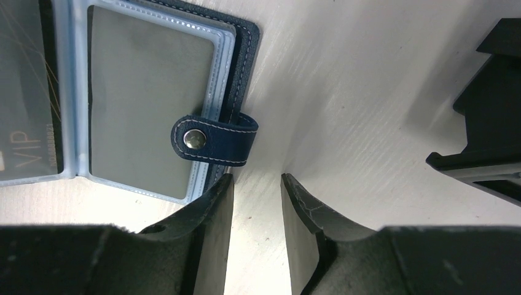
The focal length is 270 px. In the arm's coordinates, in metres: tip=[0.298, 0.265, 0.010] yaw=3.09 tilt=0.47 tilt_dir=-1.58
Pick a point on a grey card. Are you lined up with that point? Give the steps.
Grey card: at (147, 104)
Where the gripper would land: (256, 175)
Gap right in the image ≈ -0.052 m
Gap up in the image ≈ 0.043 m
Image right, in the arm's axes = (cos(yaw), sin(yaw)) = (cos(3.09), sin(3.09)) = (-0.999, 0.052)
Image up, in the arm's axes = (-sin(yaw), cos(yaw)) = (-0.052, -0.999)
Move = gap right * image right + gap up * image up = -0.052 * (-0.999, 0.052) + 0.043 * (-0.052, -0.999) = (0.050, -0.046) m
Goal = tip + move = (0.298, 0.265) + (0.050, -0.046) = (0.348, 0.219) m
Length of the move = sqrt(0.050^2 + (-0.046)^2) = 0.068 m
Lined up (within 0.02 m)? 0.068 >= 0.02, so no
